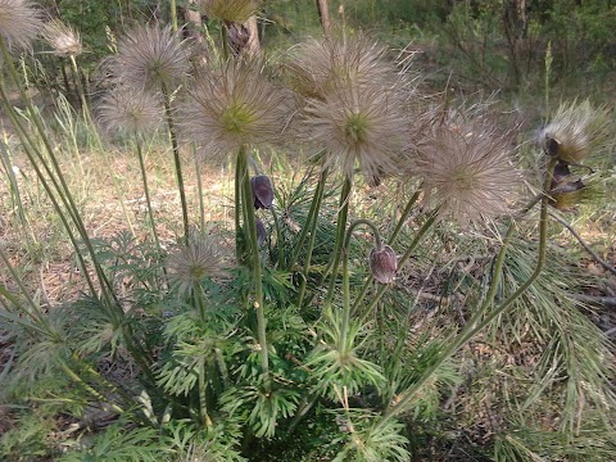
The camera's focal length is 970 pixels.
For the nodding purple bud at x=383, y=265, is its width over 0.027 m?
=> nope
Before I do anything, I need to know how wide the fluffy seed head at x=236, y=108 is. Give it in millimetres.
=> The fluffy seed head at x=236, y=108: about 58 mm.
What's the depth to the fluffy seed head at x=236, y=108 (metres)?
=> Looks like 0.509 m.
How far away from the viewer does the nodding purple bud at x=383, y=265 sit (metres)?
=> 0.537 m from the camera.
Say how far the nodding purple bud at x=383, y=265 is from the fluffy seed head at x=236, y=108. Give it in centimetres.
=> That's roughly 11.8 cm.
